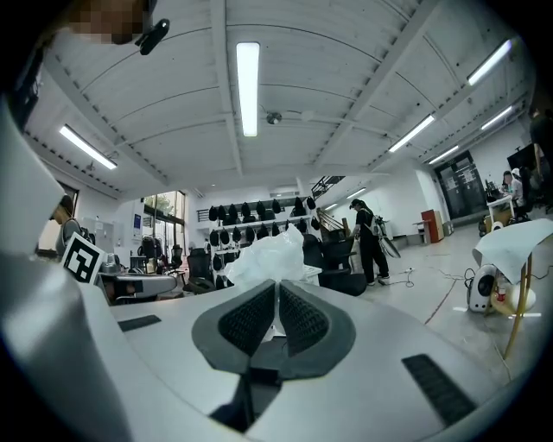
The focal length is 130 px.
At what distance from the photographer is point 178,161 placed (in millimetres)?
2304

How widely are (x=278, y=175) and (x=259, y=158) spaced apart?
2.106 ft

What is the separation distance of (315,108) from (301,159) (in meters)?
1.467

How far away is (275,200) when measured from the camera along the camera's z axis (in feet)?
7.906

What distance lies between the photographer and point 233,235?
220.6 centimetres

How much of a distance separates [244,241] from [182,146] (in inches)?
83.87

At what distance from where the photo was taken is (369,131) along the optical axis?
2172 mm

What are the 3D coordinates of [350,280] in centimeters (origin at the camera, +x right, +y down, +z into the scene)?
(81.7, 72.0, 128.5)

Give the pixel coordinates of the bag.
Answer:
(263, 253)

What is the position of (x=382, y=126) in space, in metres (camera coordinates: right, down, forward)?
(2.197, -1.907, 1.992)

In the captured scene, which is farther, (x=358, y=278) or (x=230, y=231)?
(x=230, y=231)

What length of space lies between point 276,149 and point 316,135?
895 mm

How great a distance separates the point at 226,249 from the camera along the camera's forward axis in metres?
2.240

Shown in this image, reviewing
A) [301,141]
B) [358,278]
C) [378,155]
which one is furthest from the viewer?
[378,155]

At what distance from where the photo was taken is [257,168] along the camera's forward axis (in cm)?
315.6

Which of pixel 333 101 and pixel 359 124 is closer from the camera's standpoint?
pixel 333 101

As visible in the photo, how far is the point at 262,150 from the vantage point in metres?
2.597

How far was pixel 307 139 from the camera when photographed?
7.993 ft
